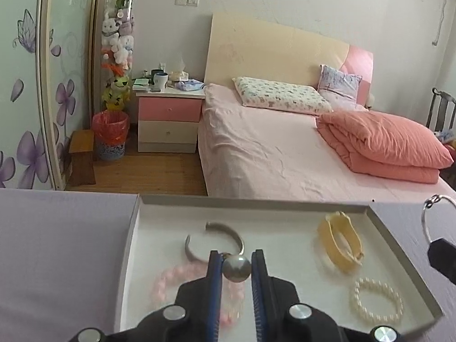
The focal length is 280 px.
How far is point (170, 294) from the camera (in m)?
0.248
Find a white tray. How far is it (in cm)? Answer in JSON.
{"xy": [276, 228], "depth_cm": 35.5}
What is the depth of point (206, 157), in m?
1.567
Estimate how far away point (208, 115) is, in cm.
165.6
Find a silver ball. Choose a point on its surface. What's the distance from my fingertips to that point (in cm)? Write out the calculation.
Where the fingertips would meet: at (236, 264), depth ~ 13.1 cm
Silver ball: at (236, 267), depth ~ 11.8 cm
Ahead = object depth - fingertip depth = 11.8 - 13.1 = -1.3 cm
Right of the fingertips ~ 0.0 cm
Down from the fingertips ~ -0.2 cm
Total distance = sqrt(ahead**2 + right**2 + down**2) = sqrt((-1.3)**2 + 0.0**2 + (-0.2)**2) = 1.3 cm
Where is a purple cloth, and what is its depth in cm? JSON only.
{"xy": [32, 250], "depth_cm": 24.8}
